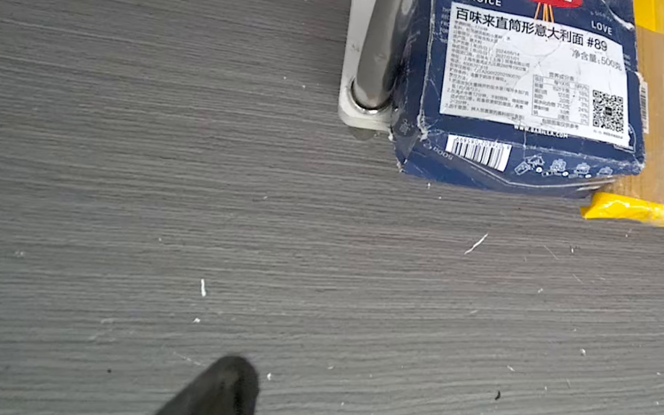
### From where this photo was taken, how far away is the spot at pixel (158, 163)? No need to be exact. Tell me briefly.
The spot at pixel (158, 163) sits about 38 centimetres away.

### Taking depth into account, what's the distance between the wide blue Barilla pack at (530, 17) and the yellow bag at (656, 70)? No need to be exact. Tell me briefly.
13 centimetres or so.

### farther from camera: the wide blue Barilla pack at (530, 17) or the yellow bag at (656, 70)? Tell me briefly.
That's the yellow bag.

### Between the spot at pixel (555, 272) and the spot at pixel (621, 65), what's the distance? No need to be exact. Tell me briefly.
Around 17 centimetres.

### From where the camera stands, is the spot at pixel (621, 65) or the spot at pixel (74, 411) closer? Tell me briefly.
Should be the spot at pixel (621, 65).

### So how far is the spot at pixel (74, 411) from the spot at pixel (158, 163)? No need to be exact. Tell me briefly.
Straight line: 14 centimetres.

